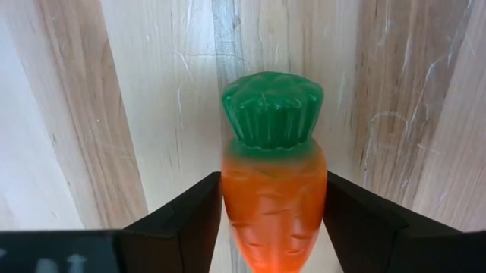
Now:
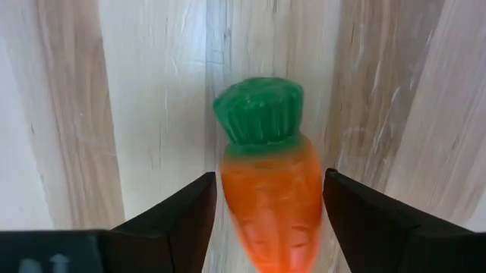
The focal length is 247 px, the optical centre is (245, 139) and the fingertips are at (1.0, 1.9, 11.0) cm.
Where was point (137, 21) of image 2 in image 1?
[142, 19]
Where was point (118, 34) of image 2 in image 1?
[124, 35]
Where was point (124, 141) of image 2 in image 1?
[142, 144]
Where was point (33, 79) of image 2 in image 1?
[48, 89]
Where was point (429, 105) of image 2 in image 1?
[472, 79]
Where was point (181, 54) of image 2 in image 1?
[190, 49]
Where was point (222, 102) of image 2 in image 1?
[233, 99]
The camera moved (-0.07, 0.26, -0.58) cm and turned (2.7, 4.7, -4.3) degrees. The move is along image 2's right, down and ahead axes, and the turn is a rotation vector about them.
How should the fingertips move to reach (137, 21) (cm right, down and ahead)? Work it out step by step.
Same point in image 1: (142, 19)
Lens distortion: small
With the camera's turn undone = (142, 19) rotated by (-2.7, -4.7, 4.3) degrees = (129, 21)
Shift in x = 129 - 137 = -8 px, too small to triangulate
Depth by eye: about 9.9 cm
Right of the camera = (x - centre x) * depth / focal length = (137 - 245) * 9.9 / 247 = -4.3 cm
Down from the camera = (y - centre y) * depth / focal length = (21 - 139) * 9.9 / 247 = -4.7 cm
Offset = (right, down, depth) - fingertips = (-4.3, -4.7, 9.9) - (1.0, 1.9, 11.0) = (-5.3, -6.6, -1.1) cm
If I closed now, would that point be between the fingertips? no
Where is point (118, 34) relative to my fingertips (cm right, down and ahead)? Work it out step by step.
Same point in image 1: (124, 35)
Lens distortion: small
With the camera's turn undone = (124, 35) rotated by (-2.7, -4.7, 4.3) degrees = (109, 35)
Shift in x = 109 - 118 = -9 px, too small to triangulate
Depth by eye: about 10.2 cm
Right of the camera = (x - centre x) * depth / focal length = (118 - 245) * 10.2 / 247 = -5.2 cm
Down from the camera = (y - centre y) * depth / focal length = (34 - 139) * 10.2 / 247 = -4.3 cm
Offset = (right, down, depth) - fingertips = (-5.2, -4.3, 10.2) - (1.0, 1.9, 11.0) = (-6.2, -6.2, -0.8) cm
If I closed now, would that point be between the fingertips? no
